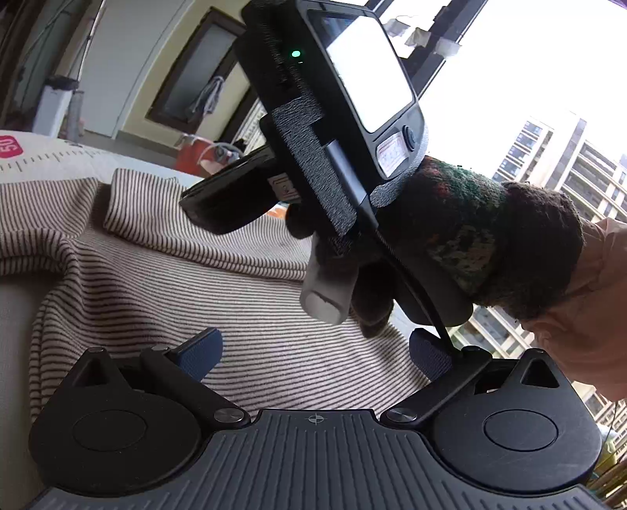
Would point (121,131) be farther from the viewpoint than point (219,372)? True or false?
True.
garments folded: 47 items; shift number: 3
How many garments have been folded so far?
47 items
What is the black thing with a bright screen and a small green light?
It is a handheld electronic device with a cable attached.
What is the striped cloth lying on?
A white table
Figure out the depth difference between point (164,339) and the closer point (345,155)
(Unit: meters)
0.05 m.
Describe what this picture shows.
A gloved hand holds a black handheld device with a screen over a striped garment on a white table, with a black gripper in the foreground and tall buildings outside the window.
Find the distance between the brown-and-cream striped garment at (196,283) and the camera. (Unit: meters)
0.23 m.
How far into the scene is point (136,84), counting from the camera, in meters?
1.47 m.
